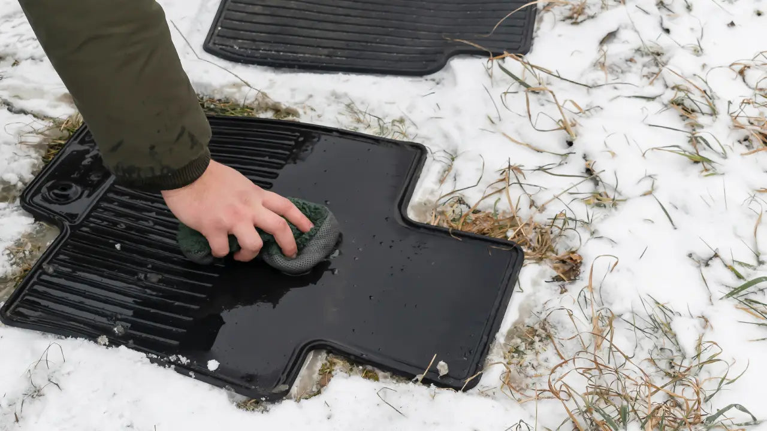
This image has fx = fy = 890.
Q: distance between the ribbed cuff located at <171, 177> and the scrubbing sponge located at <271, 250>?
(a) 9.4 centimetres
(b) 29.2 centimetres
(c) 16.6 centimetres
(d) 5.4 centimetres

(c) 16.6 centimetres

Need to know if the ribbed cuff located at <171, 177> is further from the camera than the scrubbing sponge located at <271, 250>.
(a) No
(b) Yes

(a) No

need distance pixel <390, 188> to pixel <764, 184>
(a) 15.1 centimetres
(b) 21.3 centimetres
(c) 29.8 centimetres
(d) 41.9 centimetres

(d) 41.9 centimetres

